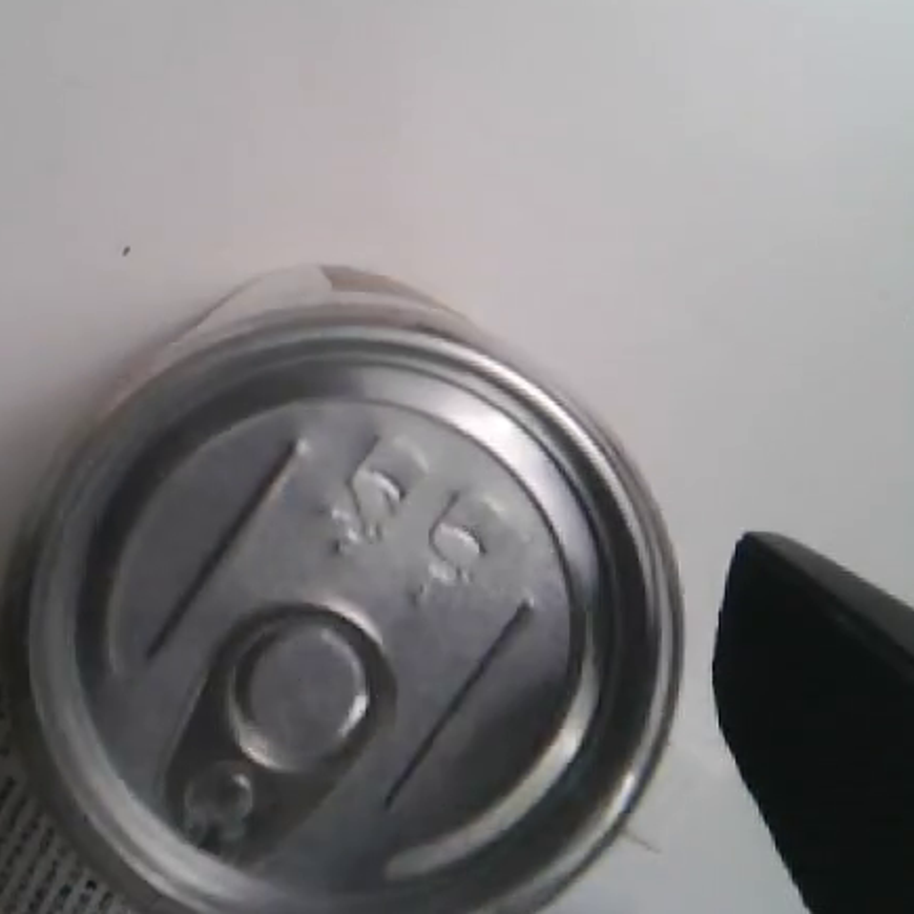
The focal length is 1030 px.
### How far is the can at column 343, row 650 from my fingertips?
1.1 centimeters

